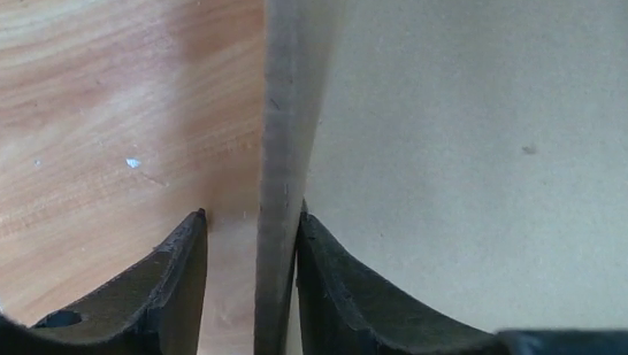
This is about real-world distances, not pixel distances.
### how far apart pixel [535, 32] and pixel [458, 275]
around 7.7 cm

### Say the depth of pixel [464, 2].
around 13.0 cm

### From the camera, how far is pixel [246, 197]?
around 14.8 cm

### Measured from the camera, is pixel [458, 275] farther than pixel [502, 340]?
yes

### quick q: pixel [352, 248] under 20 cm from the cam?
yes

